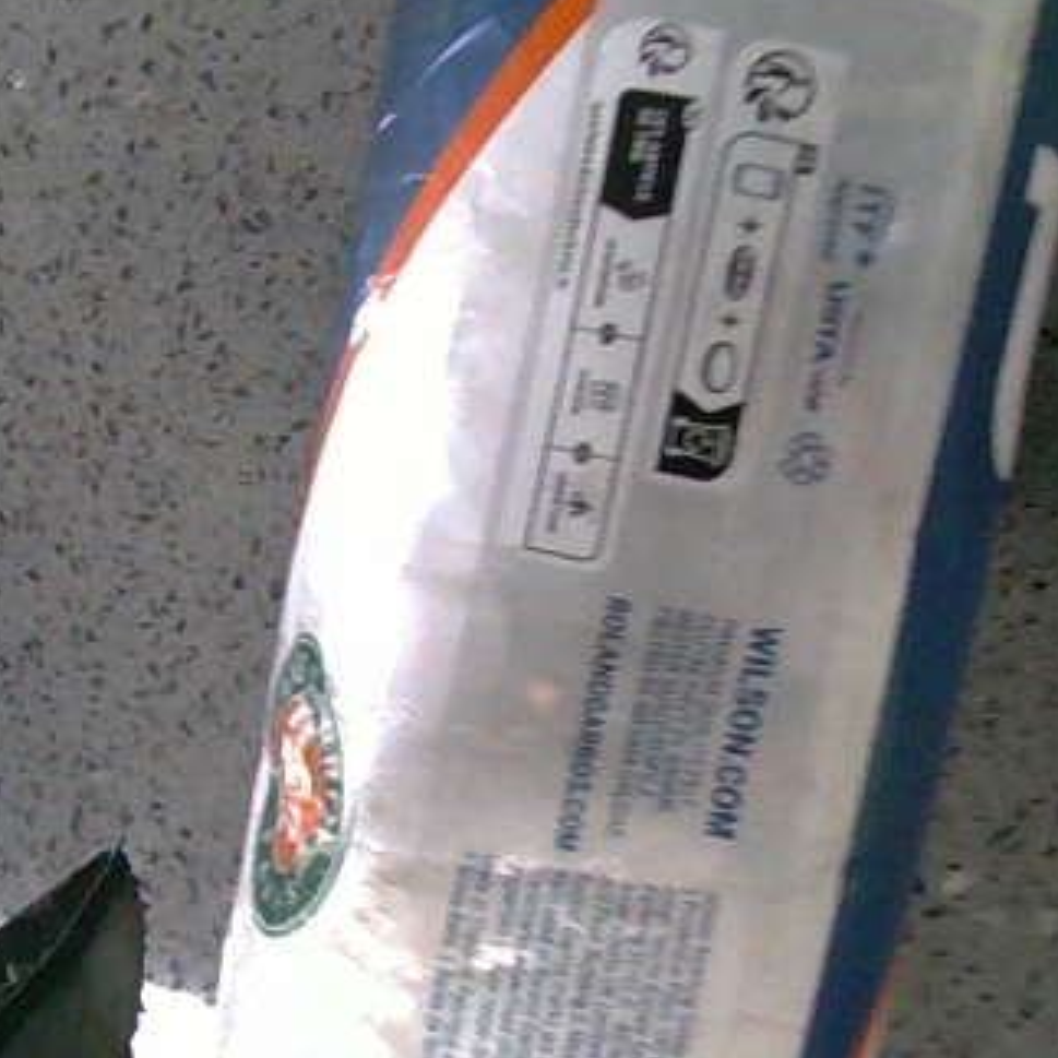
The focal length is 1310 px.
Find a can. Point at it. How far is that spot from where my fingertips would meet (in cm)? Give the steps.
Where the fingertips would meet: at (657, 898), depth ~ 10.0 cm
Can: at (738, 67), depth ~ 11.0 cm
Ahead = object depth - fingertip depth = 11.0 - 10.0 = 1.0 cm
Right of the fingertips ~ 0.8 cm
Down from the fingertips ~ -6.8 cm
Straight-line distance = sqrt(ahead**2 + right**2 + down**2) = sqrt(1.0**2 + 0.8**2 + (-6.8)**2) = 6.9 cm
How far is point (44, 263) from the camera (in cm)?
21.1
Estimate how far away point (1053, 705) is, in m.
0.174
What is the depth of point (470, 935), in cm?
11.9
